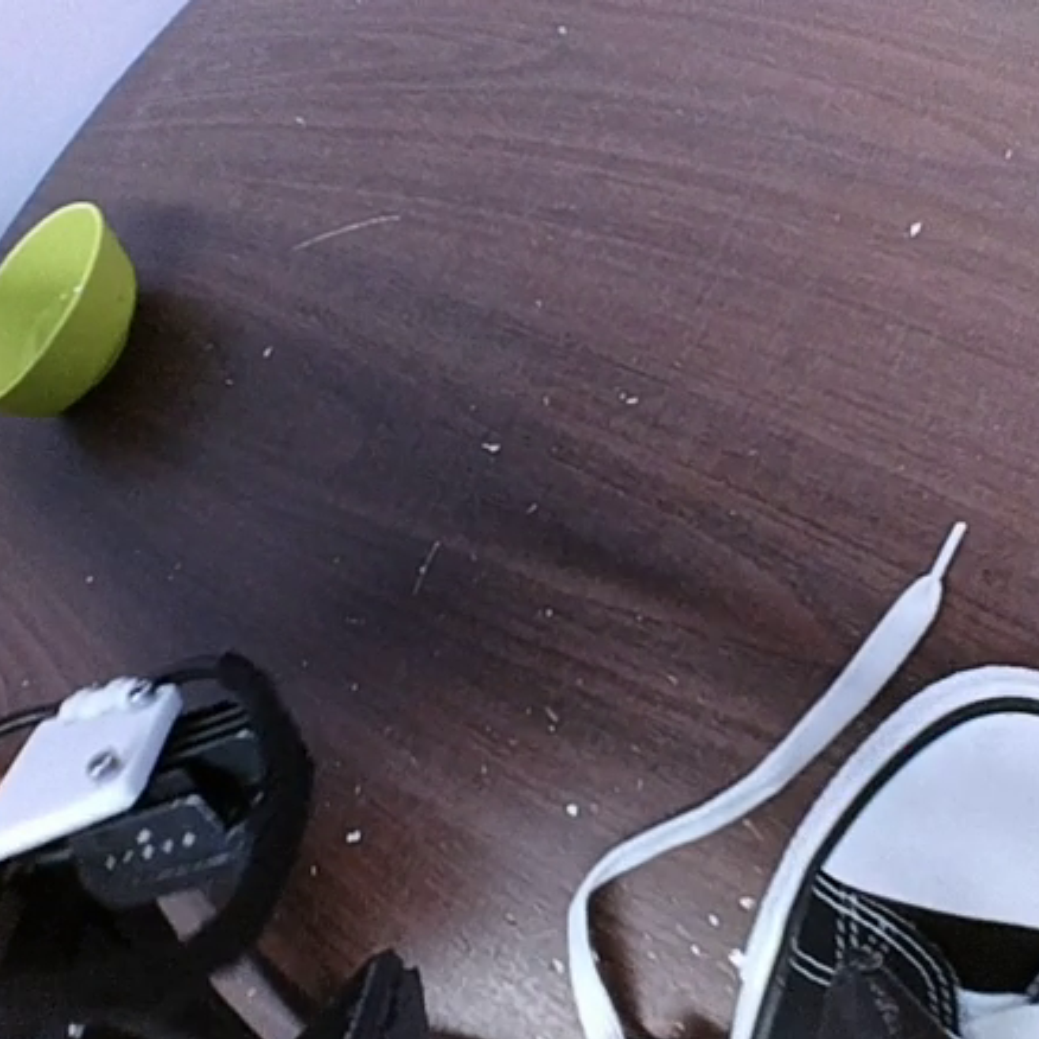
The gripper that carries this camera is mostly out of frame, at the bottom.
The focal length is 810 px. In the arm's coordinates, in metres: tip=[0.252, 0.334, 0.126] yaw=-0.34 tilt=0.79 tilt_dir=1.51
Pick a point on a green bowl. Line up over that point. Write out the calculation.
Green bowl: pixel (39, 319)
Spot straight below the gripper: (742, 911)
Offset right in the image ≈ -0.337 m
Offset up in the image ≈ 0.263 m
Image right, in the arm's axes = (cos(yaw), sin(yaw)) = (cos(-0.34), sin(-0.34)) = (0.943, -0.333)
Image up, in the arm's axes = (-sin(yaw), cos(yaw)) = (0.333, 0.943)
Move = offset right × image right + offset up × image up = -0.337 × (0.943, -0.333) + 0.263 × (0.333, 0.943) = (-0.230, 0.360) m
Goal = tip + move = (0.252, 0.334) + (-0.230, 0.360) = (0.022, 0.694) m
Length of the move = √((-0.230)² + 0.360²) = 0.427 m
Lined up before moving (within 0.02 m)? 0.427 ≥ 0.02, so no
